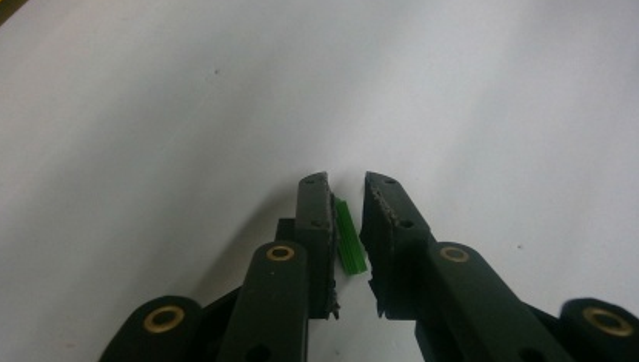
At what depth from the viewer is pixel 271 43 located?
131 millimetres

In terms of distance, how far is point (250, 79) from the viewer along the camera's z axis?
5.01 inches

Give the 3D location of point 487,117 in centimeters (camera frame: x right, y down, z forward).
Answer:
(6.6, -2.5, 13.2)

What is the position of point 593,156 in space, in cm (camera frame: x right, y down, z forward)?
(10.9, -1.0, 13.2)

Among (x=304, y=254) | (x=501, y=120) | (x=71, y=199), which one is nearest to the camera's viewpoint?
(x=304, y=254)

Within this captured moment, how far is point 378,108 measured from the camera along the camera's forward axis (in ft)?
0.423

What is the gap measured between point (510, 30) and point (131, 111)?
0.156m

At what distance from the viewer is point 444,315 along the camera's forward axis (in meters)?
0.061

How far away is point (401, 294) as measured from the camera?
7.8cm

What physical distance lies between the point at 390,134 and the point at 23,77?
0.135m

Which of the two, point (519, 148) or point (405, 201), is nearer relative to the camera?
point (405, 201)

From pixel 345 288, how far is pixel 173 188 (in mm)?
68

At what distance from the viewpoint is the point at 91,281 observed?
107 mm

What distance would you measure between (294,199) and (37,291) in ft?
0.284

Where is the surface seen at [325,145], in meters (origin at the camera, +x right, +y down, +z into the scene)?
(0.002, -0.013, 0.124)

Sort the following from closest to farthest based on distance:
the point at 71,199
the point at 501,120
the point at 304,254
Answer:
1. the point at 304,254
2. the point at 71,199
3. the point at 501,120

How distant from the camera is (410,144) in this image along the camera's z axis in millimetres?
127

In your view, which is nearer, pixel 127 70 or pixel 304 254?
pixel 304 254

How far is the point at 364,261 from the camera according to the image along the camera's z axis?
0.096 meters

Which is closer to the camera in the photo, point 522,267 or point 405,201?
point 405,201

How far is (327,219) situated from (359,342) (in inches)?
2.25

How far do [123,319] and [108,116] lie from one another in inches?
2.76

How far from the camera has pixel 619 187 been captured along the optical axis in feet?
0.427
